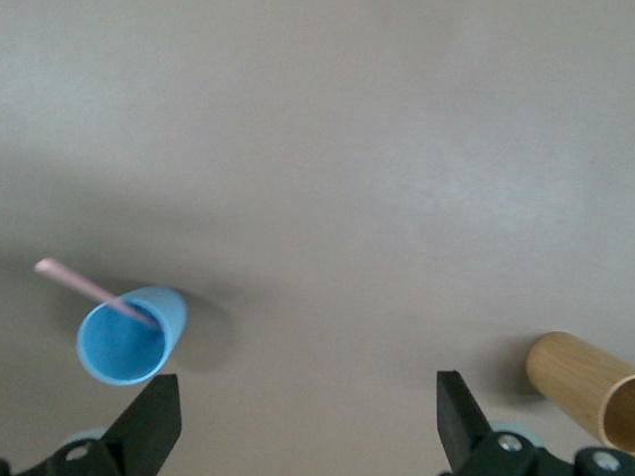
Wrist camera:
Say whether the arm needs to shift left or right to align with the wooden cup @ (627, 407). right
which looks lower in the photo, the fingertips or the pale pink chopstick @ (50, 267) the fingertips
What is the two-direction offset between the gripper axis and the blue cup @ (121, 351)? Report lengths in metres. left: 0.199, down: 0.100
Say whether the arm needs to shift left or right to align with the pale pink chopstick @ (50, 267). left
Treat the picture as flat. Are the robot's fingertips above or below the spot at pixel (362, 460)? above
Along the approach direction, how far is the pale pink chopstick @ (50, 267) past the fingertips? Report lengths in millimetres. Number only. 176
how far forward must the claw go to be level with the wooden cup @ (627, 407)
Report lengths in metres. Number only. 0.264
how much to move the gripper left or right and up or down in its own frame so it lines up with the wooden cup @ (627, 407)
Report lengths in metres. right: 0.313, down: 0.169
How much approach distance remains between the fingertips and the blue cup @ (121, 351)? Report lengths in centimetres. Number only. 25.3
